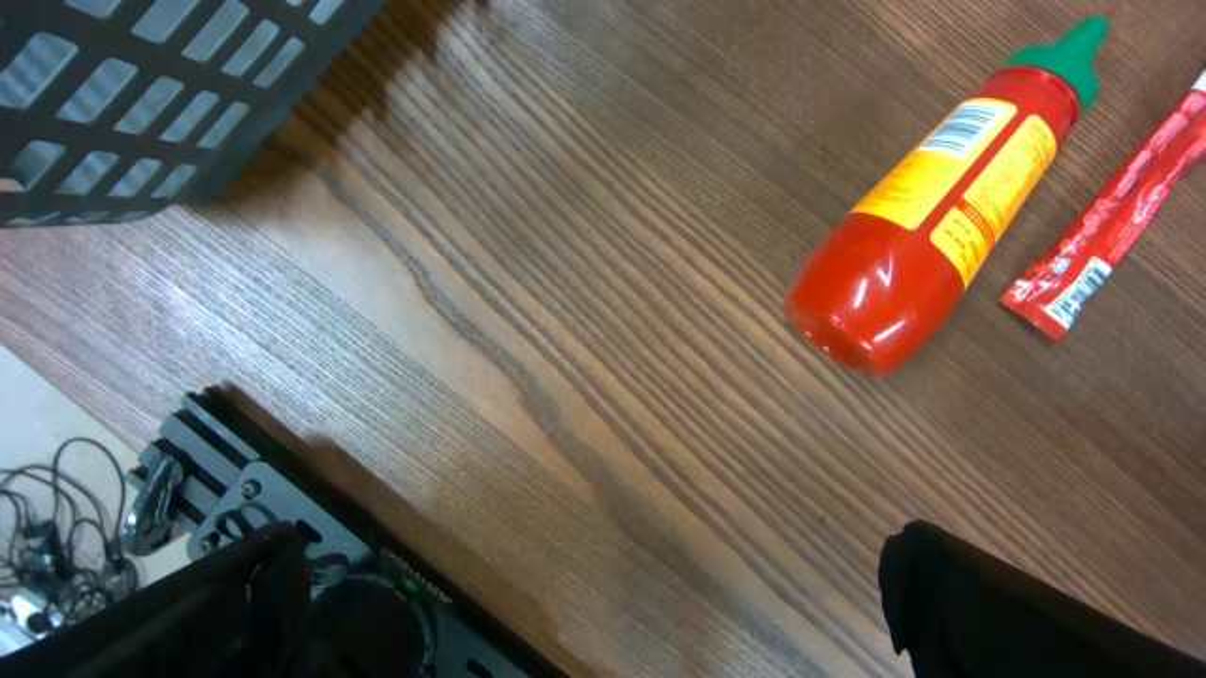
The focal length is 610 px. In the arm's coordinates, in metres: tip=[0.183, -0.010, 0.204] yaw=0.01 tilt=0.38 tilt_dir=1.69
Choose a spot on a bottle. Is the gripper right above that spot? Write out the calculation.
Bottle: pixel (890, 272)
Where the gripper would land: (621, 371)
Error right in the picture ≈ 0.111 m
Error up in the picture ≈ 0.050 m
Picture right, in the arm's axes = (cos(yaw), sin(yaw)) = (cos(0.01), sin(0.01)) = (1.000, 0.010)
Picture up, in the arm's axes = (-sin(yaw), cos(yaw)) = (-0.010, 1.000)
Move = error right * picture right + error up * picture up = 0.111 * (1.000, 0.010) + 0.050 * (-0.010, 1.000) = (0.111, 0.051) m
New position = tip + move = (0.183, -0.010) + (0.111, 0.051) = (0.294, 0.041) m
Length of the move = sqrt(0.111^2 + 0.051^2) = 0.122 m
Lined up (within 0.02 m)? 0.122 >= 0.02, so no
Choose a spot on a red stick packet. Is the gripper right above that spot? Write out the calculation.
Red stick packet: pixel (1048, 294)
Where the gripper would land: (621, 371)
Error right in the picture ≈ 0.203 m
Error up in the picture ≈ 0.042 m
Picture right, in the arm's axes = (cos(yaw), sin(yaw)) = (cos(0.01), sin(0.01)) = (1.000, 0.010)
Picture up, in the arm's axes = (-sin(yaw), cos(yaw)) = (-0.010, 1.000)
Move = error right * picture right + error up * picture up = 0.203 * (1.000, 0.010) + 0.042 * (-0.010, 1.000) = (0.203, 0.044) m
New position = tip + move = (0.183, -0.010) + (0.203, 0.044) = (0.386, 0.034) m
Length of the move = sqrt(0.203^2 + 0.044^2) = 0.208 m
Lined up (within 0.02 m)? 0.208 >= 0.02, so no
